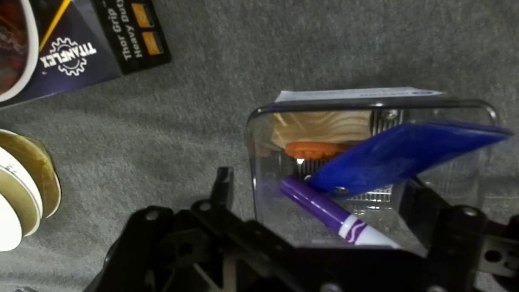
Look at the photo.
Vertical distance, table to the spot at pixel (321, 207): 56 millimeters
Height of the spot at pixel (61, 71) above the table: 59 millimeters
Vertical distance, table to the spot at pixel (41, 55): 61 millimeters
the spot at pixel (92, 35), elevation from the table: 58 millimeters
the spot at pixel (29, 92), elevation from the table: 61 millimeters
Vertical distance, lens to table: 206 millimeters
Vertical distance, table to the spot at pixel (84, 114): 0 millimeters
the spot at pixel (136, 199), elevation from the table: 0 millimeters
